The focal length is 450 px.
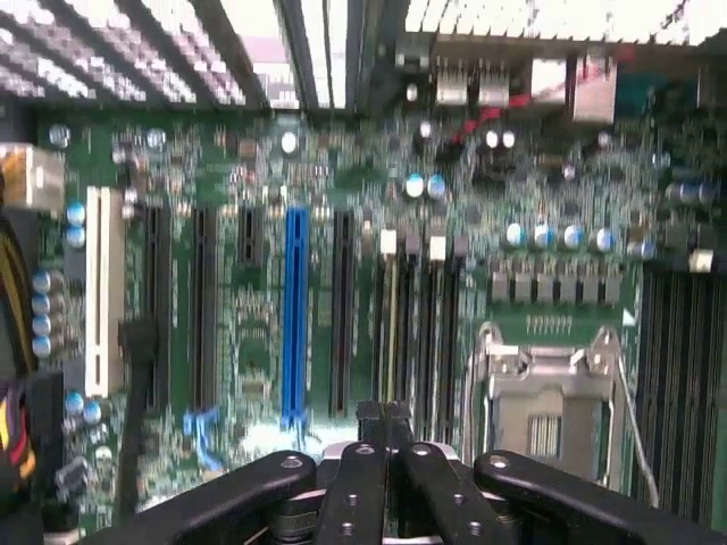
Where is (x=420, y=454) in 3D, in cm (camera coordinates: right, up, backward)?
(1.4, -4.3, -10.8)

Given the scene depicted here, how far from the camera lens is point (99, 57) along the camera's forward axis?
148 millimetres

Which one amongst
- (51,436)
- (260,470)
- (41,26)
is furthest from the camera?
(51,436)

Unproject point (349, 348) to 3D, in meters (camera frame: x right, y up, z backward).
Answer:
(-0.006, -0.032, -0.203)

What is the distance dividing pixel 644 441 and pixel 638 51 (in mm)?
170

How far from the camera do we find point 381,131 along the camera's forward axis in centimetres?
20.2

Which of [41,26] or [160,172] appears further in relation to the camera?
[160,172]

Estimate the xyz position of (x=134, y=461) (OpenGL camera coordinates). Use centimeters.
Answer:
(-10.2, -8.2, -19.8)

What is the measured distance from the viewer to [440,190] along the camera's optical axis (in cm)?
19.5

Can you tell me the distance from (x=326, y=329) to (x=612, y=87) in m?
0.155

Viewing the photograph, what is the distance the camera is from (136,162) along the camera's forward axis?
197 mm

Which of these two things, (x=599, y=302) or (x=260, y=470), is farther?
(x=599, y=302)

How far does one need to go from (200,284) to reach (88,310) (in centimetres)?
4.6

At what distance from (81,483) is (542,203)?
0.805ft

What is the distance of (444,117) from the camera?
20.2 cm

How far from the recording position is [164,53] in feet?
0.472

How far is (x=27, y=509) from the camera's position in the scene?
17.3cm

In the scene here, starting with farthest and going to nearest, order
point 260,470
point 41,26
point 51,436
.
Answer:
point 51,436
point 41,26
point 260,470

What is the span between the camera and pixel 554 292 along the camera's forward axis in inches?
8.07

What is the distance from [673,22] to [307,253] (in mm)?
159

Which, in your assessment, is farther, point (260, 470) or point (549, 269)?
point (549, 269)

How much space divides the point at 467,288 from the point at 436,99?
84 mm

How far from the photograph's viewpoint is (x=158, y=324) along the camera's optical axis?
7.59 inches
